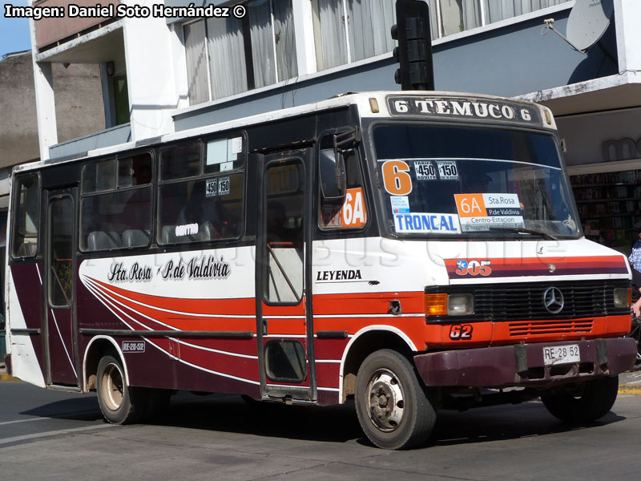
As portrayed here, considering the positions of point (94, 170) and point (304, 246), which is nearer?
point (304, 246)

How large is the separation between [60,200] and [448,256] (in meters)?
6.08

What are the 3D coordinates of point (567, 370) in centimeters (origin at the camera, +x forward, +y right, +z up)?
(805, 201, -106)

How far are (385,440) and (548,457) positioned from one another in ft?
4.43

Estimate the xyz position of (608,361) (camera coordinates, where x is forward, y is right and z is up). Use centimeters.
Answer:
(816, 238, -100)

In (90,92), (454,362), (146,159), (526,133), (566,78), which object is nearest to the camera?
(454,362)

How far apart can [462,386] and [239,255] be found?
9.04 ft

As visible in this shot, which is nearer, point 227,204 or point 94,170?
point 227,204

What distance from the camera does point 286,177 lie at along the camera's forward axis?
905 cm

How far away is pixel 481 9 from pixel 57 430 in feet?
28.7

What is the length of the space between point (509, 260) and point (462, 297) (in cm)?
56

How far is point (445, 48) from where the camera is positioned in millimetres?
15500

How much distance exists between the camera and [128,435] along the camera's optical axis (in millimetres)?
10367

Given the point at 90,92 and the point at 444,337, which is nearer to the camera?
the point at 444,337

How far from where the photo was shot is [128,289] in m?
10.9

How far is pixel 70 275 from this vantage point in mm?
11828

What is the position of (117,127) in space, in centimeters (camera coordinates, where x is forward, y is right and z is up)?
(2242, -460, 257)

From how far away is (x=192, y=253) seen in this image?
33.0 feet

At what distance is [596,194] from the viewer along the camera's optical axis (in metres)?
14.9

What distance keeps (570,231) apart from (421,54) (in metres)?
3.68

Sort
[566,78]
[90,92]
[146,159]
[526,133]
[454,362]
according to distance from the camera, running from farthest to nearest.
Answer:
1. [90,92]
2. [566,78]
3. [146,159]
4. [526,133]
5. [454,362]

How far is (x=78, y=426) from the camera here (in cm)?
1145

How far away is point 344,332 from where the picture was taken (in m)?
8.28
